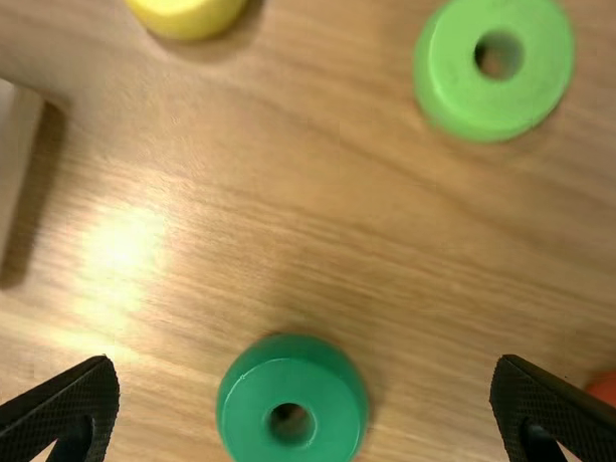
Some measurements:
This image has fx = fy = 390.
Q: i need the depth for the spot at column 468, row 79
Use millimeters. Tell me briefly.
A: It's 128 millimeters away.
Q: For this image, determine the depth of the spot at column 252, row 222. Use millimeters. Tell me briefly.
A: About 155 millimeters from the camera.
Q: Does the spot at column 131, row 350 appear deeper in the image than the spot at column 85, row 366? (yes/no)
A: Yes
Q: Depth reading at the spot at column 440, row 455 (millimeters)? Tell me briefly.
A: 160 millimeters or so.
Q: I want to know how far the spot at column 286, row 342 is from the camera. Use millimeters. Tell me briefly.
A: Close to 150 millimeters.
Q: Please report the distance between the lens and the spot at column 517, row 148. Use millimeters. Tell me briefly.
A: Somewhere near 149 millimeters.
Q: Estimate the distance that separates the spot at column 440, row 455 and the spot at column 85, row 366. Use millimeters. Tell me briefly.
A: It comes to 143 millimeters.
